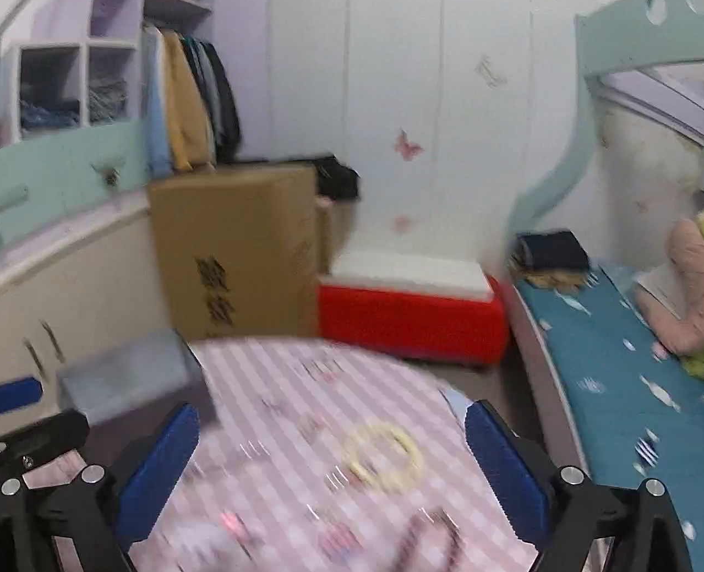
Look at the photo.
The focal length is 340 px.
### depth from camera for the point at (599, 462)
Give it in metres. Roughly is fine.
0.51 metres

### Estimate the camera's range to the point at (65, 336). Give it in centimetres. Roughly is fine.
63 centimetres

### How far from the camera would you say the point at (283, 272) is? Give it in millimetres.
916 millimetres

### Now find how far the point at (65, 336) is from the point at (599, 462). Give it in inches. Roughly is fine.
51 inches

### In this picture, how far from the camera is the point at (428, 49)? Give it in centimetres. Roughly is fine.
116 centimetres

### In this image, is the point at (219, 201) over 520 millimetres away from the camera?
Yes

